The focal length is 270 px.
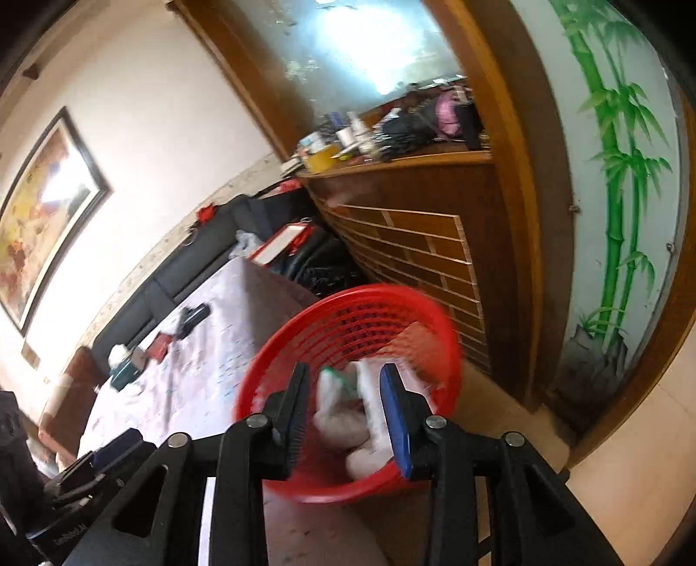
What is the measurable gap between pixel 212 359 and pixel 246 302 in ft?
0.468

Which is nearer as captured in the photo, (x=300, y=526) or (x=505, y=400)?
(x=300, y=526)

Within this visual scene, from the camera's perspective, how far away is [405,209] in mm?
508

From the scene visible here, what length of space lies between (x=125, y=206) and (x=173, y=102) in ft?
2.637

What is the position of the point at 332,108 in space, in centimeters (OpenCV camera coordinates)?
(-3.9, -69.2, 78.0)

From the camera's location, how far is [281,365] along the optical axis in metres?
0.284

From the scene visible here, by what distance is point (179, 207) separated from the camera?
1.524 metres

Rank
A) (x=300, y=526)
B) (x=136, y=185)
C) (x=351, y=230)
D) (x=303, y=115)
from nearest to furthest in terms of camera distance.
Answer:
1. (x=300, y=526)
2. (x=351, y=230)
3. (x=303, y=115)
4. (x=136, y=185)

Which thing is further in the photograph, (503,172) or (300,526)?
(503,172)

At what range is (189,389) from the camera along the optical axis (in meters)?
0.378

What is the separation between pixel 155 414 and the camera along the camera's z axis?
378 millimetres

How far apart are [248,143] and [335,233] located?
1039mm

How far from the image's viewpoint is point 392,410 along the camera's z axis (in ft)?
0.294

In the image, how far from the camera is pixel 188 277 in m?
1.496

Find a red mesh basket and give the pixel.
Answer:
[348,314]

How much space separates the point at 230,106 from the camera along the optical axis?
1.349 metres

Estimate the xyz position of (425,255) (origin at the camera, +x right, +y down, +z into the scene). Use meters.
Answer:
(0.185, -0.102, 0.578)

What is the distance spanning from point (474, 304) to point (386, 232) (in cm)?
28.0
